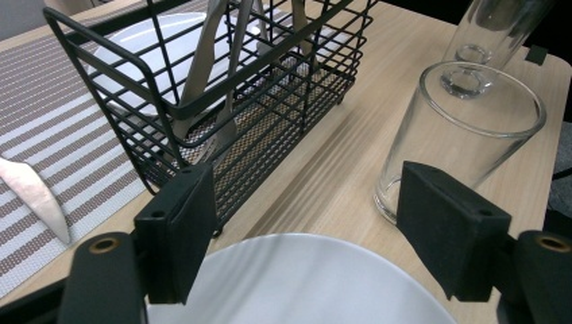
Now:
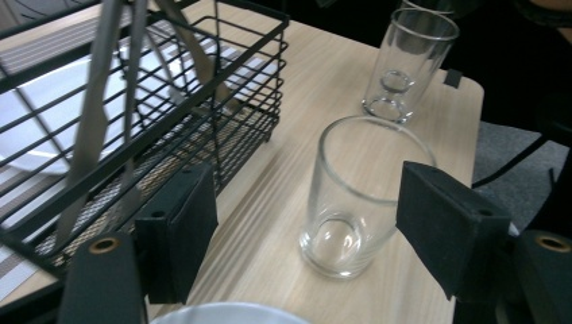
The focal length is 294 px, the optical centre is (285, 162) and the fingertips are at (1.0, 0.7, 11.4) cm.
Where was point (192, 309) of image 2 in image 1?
[277, 236]
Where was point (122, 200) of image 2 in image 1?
[220, 131]
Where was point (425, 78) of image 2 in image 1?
[505, 54]
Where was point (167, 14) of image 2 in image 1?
out of view
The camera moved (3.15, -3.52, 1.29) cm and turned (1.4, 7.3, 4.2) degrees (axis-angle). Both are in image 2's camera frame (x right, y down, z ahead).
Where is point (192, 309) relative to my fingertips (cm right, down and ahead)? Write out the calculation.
Same point in image 1: (277, 236)
Lens distortion: small
With the camera's turn undone = (277, 236) rotated by (-1.4, -7.3, -4.2) degrees = (245, 246)
Shift in y = 246 − 309 = -63 px
Pixels from centre = 246 − 162 = 84 px
Depth = (focal length × move down − pixels from centre × move ahead) / shift = (294 × (-3.52) − 84 × 1.29) / (-63) = (-1034.88 − 108.36) / (-63) = -1143.24 / (-63) = 18.1 cm
Right of the camera ≈ -5.8 cm
Down from the camera ≈ 9.2 cm
From the fingertips = (right, down, depth) − fingertips = (-5.8, 9.2, 18.1) − (1.0, 0.7, 11.4) = (-6.8, 8.5, 6.7) cm
If I closed now, would that point be between the fingertips? no
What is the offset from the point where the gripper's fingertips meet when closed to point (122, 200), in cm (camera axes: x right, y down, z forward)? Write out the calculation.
Same point in image 1: (220, 131)
Lens distortion: small
With the camera's turn undone = (220, 131) rotated by (-1.4, -7.3, -4.2) degrees = (178, 144)
Shift in x = 178 − 122 = 56 px
Pixels from centre = 178 − 285 = -107 px
Depth = (focal length × move right − pixels from centre × move ahead) / shift = (294 × 3.15 − (-107) × 1.29) / 56 = (926.1 − (-138.03)) / 56 = 1064.13 / 56 = 19.0 cm
Right of the camera = (x − centre x) × depth / focal length = (122 − 285) × 19.0 / 294 = -10.5 cm
Down from the camera = (y − centre y) × depth / focal length = (200 − 162) × 19.0 / 294 = 2.5 cm
From the fingertips = (right, down, depth) − fingertips = (-10.5, 2.5, 19.0) − (1.0, 0.7, 11.4) = (-11.5, 1.8, 7.6) cm
If I closed now, would that point be between the fingertips? no
